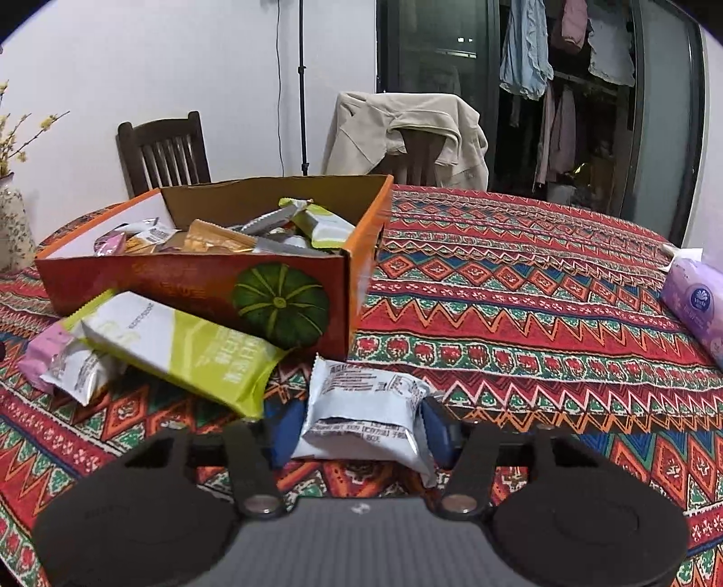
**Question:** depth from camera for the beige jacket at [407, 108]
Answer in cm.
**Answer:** About 94 centimeters.

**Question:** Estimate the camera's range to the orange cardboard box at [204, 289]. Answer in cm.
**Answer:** About 18 centimeters.

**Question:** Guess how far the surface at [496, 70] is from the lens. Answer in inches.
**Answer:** About 54 inches.

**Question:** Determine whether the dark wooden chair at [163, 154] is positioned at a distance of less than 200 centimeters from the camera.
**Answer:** Yes.

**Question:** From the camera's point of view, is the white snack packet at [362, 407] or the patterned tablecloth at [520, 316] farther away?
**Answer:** The patterned tablecloth.

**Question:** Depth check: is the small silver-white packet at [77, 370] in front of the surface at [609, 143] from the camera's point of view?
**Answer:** Yes.

